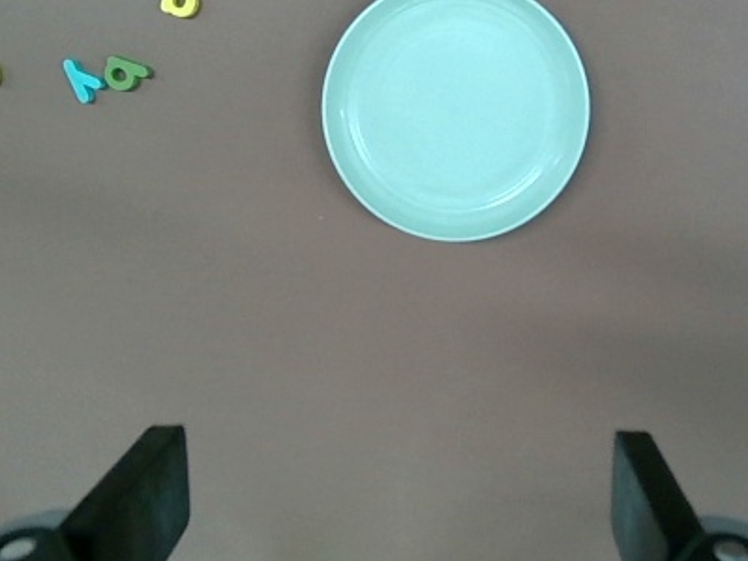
The blue plate at pixel [456, 109] sits 56 cm from the camera.
Aiming the end effector at the blue plate at pixel [456, 109] requires, in the camera image, a move up.
